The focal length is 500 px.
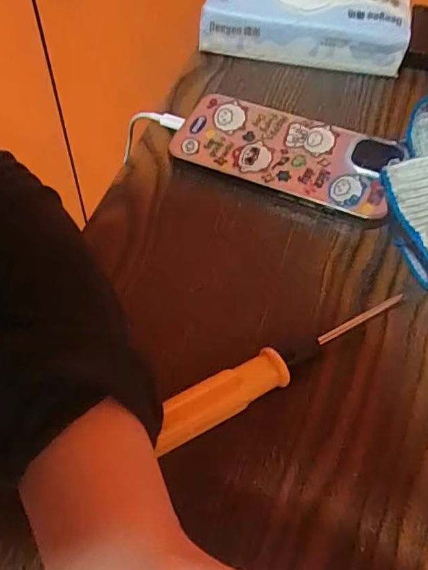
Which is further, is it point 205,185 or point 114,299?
point 205,185

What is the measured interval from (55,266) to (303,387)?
0.488 feet

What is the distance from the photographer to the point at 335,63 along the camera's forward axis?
372 millimetres

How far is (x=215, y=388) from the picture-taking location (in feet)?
0.752

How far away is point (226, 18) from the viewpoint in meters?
0.368

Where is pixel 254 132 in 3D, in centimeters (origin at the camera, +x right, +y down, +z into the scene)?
(2.5, -9.9, 33.3)

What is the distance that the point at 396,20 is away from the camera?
1.132 ft

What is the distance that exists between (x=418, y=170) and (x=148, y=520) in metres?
0.212

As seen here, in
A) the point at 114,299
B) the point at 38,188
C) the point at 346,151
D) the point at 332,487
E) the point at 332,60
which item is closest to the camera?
the point at 332,487

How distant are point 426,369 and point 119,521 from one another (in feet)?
0.572

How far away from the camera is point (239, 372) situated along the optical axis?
0.770 ft

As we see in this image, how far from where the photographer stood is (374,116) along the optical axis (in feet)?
1.221

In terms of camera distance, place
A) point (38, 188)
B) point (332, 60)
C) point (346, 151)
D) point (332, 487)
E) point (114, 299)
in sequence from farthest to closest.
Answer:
point (332, 60) > point (346, 151) > point (114, 299) > point (38, 188) > point (332, 487)

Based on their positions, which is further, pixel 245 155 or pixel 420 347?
pixel 245 155

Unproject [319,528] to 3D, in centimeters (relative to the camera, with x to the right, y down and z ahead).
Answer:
(4.4, 10.4, 21.7)

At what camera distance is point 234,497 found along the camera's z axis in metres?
0.223

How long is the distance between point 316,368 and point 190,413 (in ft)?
0.232

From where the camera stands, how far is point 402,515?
222 mm

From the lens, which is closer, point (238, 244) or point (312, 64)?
point (238, 244)

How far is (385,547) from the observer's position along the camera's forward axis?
0.703 feet

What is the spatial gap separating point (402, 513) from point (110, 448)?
0.440ft

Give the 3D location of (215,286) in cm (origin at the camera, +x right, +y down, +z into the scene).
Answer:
(0.0, 0.1, 30.3)

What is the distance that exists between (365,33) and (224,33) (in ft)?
0.317
